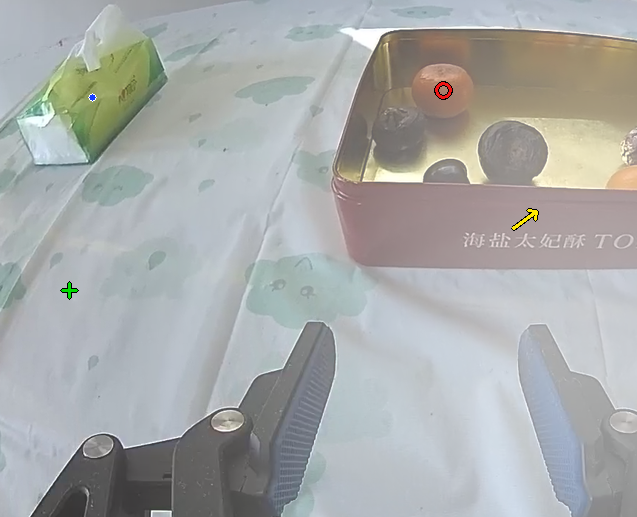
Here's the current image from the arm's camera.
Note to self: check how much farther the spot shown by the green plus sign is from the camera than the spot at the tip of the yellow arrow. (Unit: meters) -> 0.083
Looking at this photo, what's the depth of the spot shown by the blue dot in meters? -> 0.339
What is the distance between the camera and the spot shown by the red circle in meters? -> 0.272
